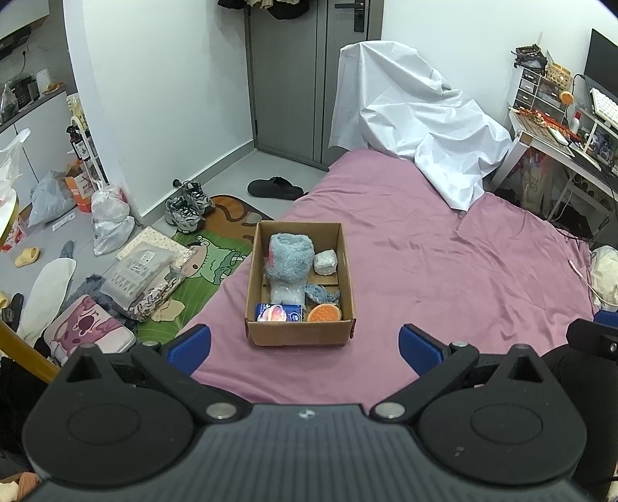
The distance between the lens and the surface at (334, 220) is 63 cm.
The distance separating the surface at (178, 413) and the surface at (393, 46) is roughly 111 cm.
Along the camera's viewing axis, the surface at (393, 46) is 78 cm out.
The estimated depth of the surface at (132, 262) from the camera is 106 cm.
